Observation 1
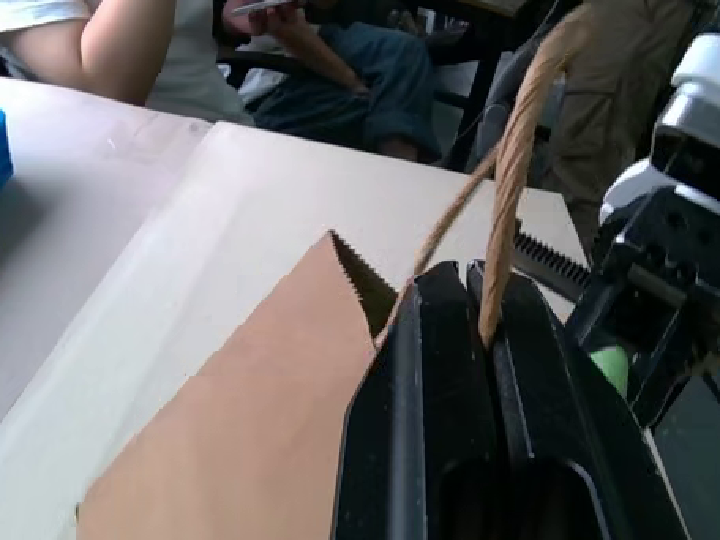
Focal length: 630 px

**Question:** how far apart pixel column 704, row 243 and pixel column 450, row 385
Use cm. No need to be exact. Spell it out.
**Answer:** fifteen centimetres

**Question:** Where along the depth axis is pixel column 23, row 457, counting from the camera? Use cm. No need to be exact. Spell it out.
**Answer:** thirty-three centimetres

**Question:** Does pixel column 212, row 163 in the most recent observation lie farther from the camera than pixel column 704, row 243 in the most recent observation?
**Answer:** yes

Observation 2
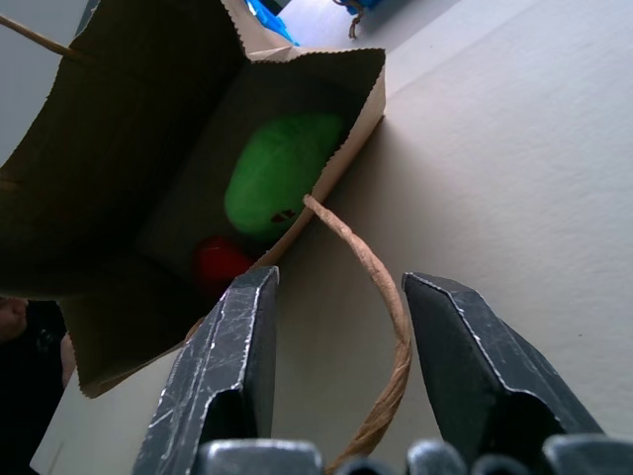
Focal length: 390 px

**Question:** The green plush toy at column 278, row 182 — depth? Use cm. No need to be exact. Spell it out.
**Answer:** twenty-three centimetres

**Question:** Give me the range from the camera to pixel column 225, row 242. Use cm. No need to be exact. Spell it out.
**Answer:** twenty-seven centimetres

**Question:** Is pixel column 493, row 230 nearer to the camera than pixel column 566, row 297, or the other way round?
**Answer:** pixel column 566, row 297

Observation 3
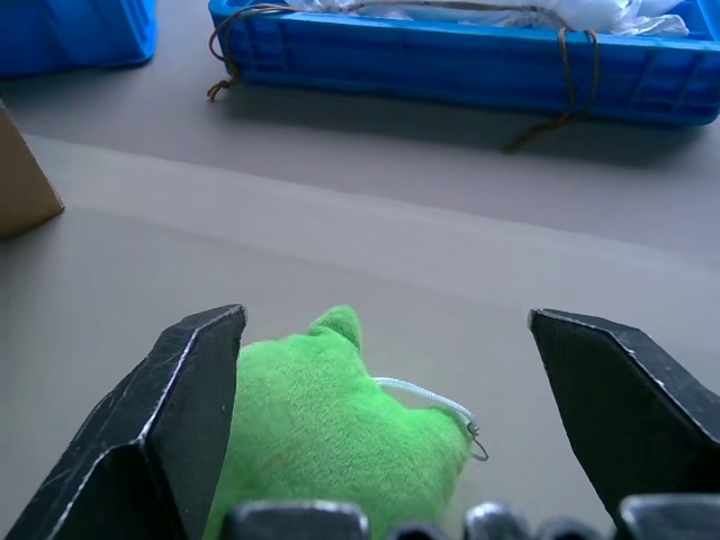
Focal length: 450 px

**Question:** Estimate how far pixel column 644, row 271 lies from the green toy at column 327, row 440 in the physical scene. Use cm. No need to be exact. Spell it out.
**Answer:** nineteen centimetres

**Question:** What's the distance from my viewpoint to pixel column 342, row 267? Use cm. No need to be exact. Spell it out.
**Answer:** twenty-four centimetres

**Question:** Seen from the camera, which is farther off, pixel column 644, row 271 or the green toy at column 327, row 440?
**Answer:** pixel column 644, row 271

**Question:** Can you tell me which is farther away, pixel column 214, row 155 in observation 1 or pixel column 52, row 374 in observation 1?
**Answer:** pixel column 214, row 155 in observation 1

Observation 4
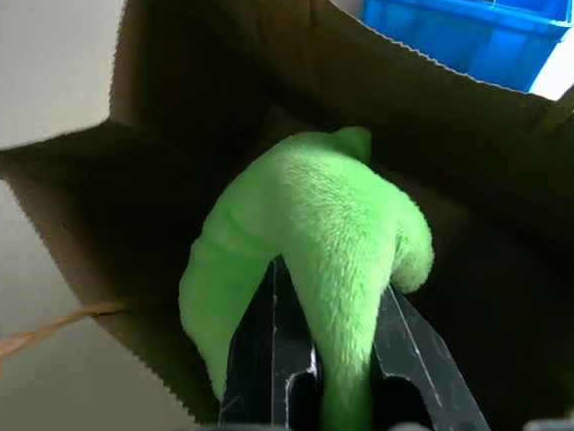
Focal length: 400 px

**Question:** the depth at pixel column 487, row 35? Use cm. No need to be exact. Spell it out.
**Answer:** thirty-five centimetres

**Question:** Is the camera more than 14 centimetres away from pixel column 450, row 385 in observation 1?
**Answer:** no

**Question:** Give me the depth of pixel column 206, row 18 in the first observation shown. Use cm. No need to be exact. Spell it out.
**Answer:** ninety-five centimetres

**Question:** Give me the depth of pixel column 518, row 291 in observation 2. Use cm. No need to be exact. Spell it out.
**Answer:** fourteen centimetres

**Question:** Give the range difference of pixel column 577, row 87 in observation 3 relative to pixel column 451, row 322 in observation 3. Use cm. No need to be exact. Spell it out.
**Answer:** seven centimetres

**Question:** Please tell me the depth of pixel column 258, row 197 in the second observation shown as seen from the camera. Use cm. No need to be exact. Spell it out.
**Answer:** twenty-three centimetres

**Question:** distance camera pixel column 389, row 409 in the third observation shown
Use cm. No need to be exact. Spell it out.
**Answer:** fifteen centimetres

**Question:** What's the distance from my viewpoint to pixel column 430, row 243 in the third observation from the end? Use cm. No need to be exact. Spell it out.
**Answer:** eighteen centimetres

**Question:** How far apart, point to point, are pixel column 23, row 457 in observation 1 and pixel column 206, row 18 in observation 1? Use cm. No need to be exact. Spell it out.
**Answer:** seventy-eight centimetres

